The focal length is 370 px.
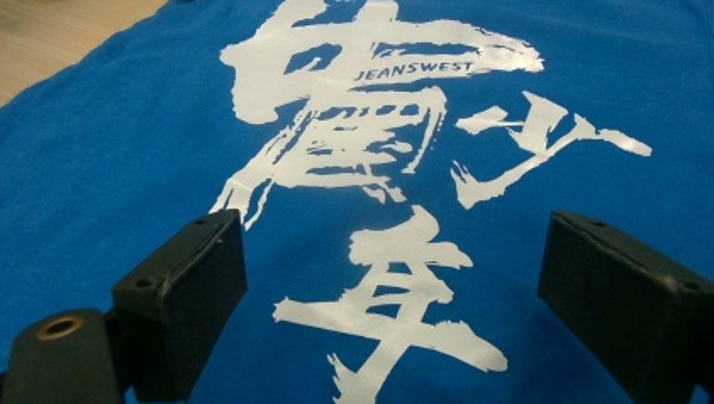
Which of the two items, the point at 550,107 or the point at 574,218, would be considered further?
the point at 550,107

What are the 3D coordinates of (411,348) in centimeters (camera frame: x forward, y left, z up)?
(10.0, -1.5, -4.0)

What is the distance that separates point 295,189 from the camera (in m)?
0.14

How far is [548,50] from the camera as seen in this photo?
17.7 cm

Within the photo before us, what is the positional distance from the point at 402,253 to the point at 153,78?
159mm

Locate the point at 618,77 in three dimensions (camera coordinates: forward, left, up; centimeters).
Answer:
(16.2, -11.5, 5.5)

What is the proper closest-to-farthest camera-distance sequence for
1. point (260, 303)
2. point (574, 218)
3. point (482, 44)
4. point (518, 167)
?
point (574, 218)
point (260, 303)
point (518, 167)
point (482, 44)

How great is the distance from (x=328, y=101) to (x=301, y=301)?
9.3cm

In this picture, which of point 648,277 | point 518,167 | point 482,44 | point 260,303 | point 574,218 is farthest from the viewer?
point 482,44

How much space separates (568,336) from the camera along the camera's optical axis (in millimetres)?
99

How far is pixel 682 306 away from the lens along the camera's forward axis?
5.6cm

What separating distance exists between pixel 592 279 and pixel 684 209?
0.08 metres

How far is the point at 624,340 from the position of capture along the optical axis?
0.07m

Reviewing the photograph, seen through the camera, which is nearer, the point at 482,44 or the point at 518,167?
the point at 518,167

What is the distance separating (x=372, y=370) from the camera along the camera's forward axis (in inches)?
3.84

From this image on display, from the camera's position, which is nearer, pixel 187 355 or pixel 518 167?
pixel 187 355

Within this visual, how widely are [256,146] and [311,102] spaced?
0.108 feet

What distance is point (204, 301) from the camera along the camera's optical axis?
0.228ft

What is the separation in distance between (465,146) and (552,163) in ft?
0.10

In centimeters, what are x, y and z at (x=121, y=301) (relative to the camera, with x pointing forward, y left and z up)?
(5.8, 3.7, -1.6)

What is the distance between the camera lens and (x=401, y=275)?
0.371 ft

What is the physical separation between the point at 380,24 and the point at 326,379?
0.584 feet

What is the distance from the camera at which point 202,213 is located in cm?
13.4
